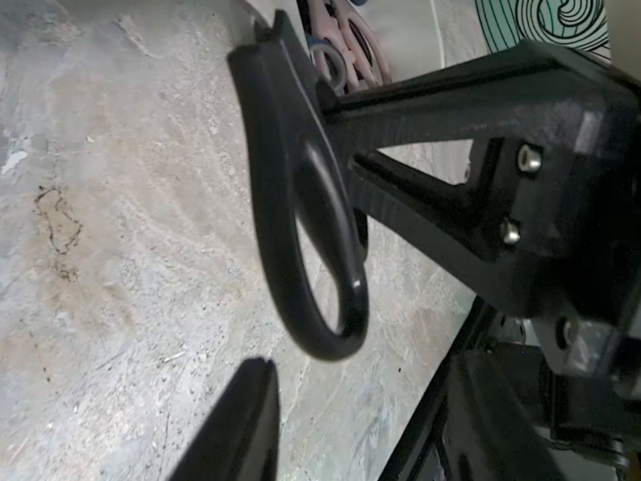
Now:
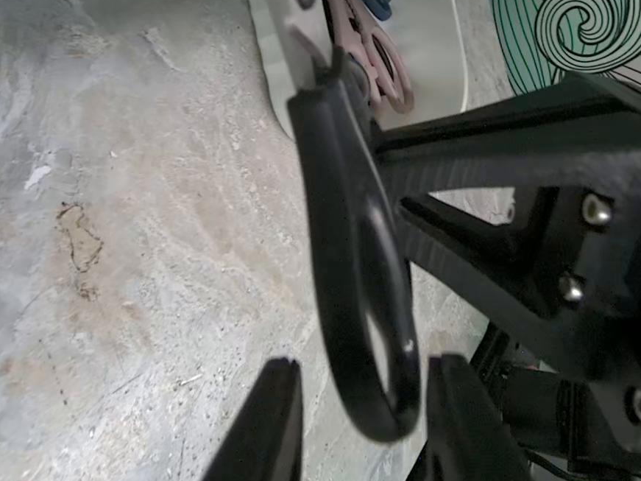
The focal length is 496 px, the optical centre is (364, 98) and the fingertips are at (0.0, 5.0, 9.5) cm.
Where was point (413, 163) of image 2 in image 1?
[363, 122]
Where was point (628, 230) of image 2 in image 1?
[556, 175]
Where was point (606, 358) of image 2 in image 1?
[541, 296]
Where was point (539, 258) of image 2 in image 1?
[487, 210]
